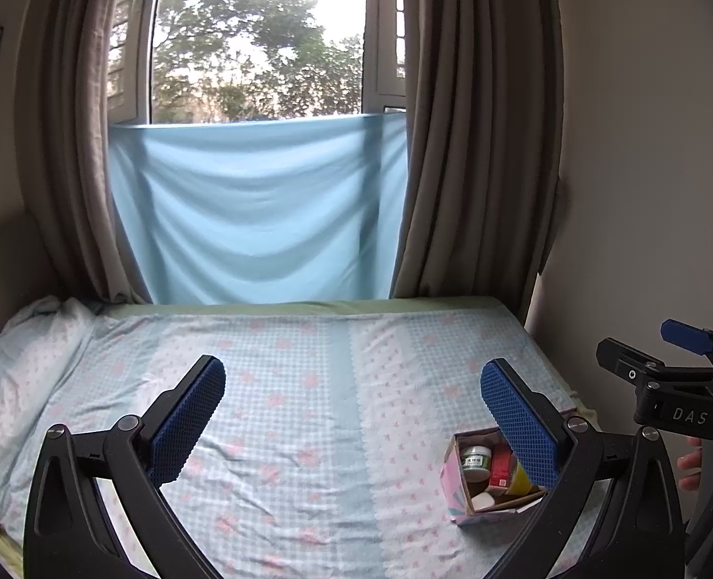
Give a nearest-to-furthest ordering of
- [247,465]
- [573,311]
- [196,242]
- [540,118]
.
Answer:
[247,465] < [540,118] < [573,311] < [196,242]

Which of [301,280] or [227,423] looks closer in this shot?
[227,423]

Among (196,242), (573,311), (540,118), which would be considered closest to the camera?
(540,118)

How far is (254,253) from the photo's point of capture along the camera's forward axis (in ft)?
3.844

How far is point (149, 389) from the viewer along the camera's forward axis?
25.92 inches

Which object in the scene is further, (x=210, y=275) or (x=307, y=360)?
(x=210, y=275)

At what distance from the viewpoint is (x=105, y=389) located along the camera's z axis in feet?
2.032

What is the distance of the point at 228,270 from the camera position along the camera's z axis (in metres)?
1.195

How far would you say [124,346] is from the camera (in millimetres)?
775

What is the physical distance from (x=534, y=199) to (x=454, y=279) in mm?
432

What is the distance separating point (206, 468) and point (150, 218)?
1007 millimetres

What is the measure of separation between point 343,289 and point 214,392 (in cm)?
120.6

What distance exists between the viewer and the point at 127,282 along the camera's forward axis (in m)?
0.948

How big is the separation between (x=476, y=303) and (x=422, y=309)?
0.219 m

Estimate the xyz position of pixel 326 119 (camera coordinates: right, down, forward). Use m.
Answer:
(-0.105, -0.597, 0.953)

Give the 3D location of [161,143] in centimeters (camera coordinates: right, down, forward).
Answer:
(-74.9, -54.6, 89.2)

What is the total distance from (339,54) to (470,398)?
1193mm

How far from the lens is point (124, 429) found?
62 mm

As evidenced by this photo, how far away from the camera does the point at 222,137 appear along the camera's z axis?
932mm

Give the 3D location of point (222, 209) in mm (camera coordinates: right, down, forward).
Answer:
(-518, -303, 1067)

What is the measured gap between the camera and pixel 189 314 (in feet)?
3.090

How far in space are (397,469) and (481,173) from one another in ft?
2.936
